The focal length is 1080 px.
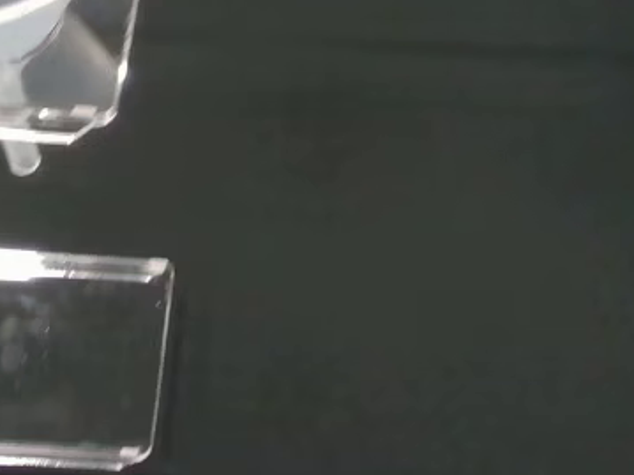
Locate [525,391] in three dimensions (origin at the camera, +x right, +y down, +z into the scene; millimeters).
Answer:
(85, 63, 453)

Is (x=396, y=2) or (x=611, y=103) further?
(x=396, y=2)

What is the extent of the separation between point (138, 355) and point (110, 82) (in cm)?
18.5

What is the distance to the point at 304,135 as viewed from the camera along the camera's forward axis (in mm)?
535

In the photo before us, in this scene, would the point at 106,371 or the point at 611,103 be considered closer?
the point at 106,371

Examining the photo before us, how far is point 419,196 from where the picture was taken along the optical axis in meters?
0.514

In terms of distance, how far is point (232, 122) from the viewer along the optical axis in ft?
1.761

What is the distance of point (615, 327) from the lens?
1.564ft

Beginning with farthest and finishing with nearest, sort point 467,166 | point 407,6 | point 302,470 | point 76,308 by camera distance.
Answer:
point 407,6 → point 467,166 → point 76,308 → point 302,470

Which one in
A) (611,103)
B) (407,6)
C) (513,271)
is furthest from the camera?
(407,6)

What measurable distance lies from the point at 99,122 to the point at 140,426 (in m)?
0.182

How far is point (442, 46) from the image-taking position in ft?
1.906

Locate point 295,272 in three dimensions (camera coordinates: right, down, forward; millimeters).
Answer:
(-9, 16, 482)

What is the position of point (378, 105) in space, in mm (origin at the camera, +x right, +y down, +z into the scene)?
(32, -68, 551)

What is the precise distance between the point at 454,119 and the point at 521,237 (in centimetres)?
7.9

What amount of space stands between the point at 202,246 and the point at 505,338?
0.139 m

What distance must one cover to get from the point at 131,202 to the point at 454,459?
18.8 centimetres

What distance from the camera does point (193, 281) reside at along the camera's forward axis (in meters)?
0.476

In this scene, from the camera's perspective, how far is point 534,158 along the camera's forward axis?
535 mm

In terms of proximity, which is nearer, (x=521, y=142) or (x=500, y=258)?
(x=500, y=258)

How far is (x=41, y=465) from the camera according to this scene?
0.416 metres

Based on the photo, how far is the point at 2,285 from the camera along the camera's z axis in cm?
46.5

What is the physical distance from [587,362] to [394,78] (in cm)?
18.3
